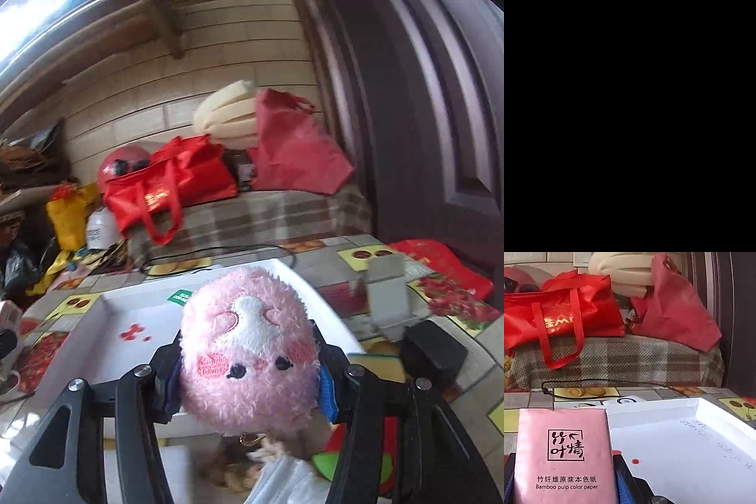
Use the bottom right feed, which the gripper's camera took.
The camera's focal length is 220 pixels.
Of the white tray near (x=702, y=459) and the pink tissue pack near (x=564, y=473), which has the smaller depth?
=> The pink tissue pack.
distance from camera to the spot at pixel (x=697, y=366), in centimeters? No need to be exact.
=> About 71 cm.
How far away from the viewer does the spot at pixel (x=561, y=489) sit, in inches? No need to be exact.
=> About 3 in.
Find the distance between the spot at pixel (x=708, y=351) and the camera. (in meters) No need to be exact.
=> About 0.70 m.
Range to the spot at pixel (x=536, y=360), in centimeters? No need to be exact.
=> About 60 cm.
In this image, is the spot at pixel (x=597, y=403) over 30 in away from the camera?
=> No.
